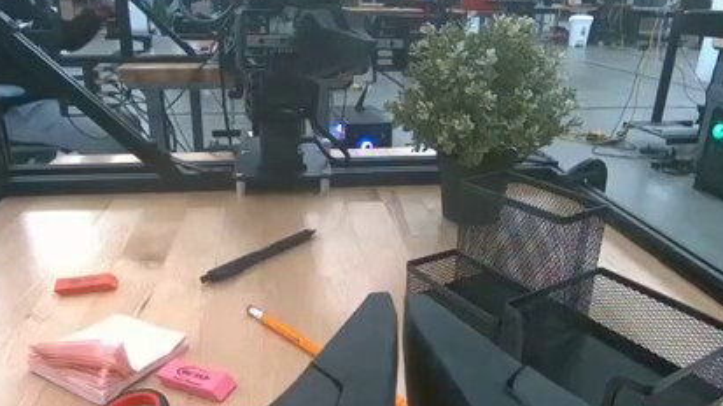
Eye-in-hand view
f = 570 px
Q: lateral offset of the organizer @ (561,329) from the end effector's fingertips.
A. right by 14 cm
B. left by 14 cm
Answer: A
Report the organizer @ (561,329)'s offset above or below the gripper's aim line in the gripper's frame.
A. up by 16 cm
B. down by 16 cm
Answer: B
